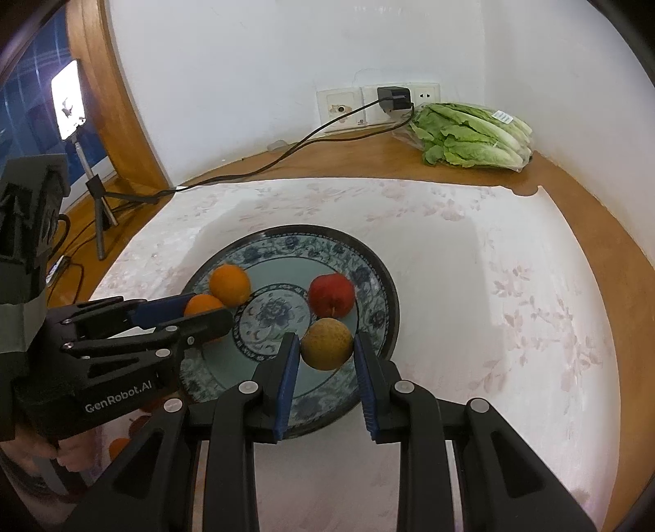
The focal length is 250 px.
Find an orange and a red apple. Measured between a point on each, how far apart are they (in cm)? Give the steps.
Orange: pixel (228, 281), depth ≈ 17.8 cm
Red apple: pixel (330, 294), depth ≈ 15.9 cm
Offset across the image ≈ 7.6 cm
Depth offset = 17.8 - 15.9 = 1.9 cm
Total distance = √(offset across the image² + depth offset²) = √(7.6² + 1.9²) = 7.8 cm
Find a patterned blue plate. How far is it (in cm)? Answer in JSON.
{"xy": [283, 259], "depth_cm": 21.9}
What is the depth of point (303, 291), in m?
0.194
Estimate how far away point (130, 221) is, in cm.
38.4
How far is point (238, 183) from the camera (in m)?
0.363
